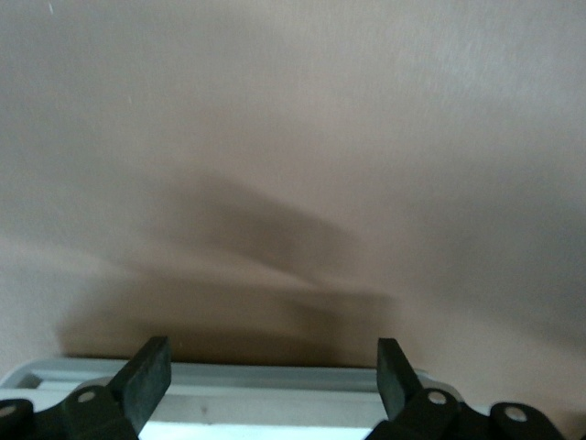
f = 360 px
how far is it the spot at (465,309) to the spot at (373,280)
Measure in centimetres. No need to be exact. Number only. 6
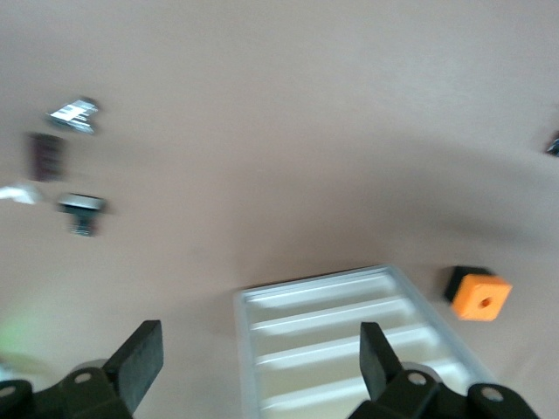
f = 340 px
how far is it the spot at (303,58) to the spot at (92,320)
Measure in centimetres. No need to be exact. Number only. 56
